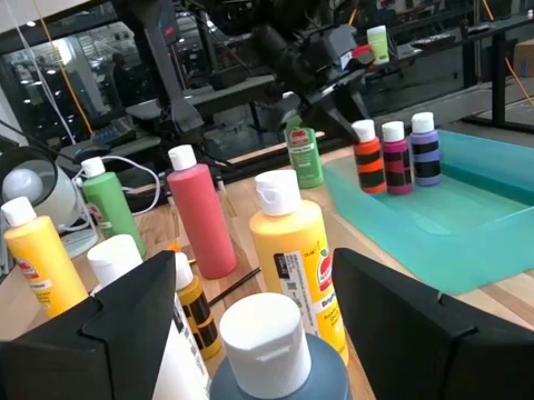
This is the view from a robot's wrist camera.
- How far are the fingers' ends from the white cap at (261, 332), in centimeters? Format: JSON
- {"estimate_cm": 3.2}
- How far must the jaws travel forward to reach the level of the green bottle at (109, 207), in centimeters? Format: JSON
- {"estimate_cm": 37.7}
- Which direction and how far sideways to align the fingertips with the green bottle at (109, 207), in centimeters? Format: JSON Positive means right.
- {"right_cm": -17.7}
